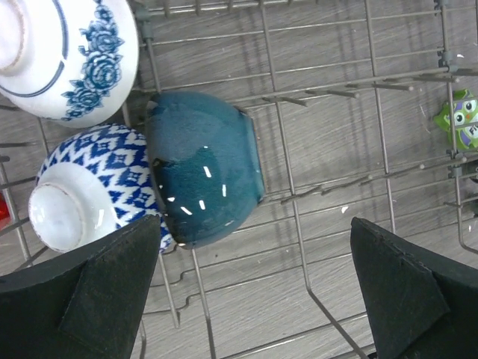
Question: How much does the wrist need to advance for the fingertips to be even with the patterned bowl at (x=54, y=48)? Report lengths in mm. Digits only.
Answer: 103

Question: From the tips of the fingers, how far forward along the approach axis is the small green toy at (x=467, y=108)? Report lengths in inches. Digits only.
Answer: 9.0

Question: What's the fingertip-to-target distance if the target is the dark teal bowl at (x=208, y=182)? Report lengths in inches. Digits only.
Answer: 2.5

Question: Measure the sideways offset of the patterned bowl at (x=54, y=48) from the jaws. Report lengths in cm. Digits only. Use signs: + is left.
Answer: 12.1

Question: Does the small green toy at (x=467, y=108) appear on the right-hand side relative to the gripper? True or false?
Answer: True.

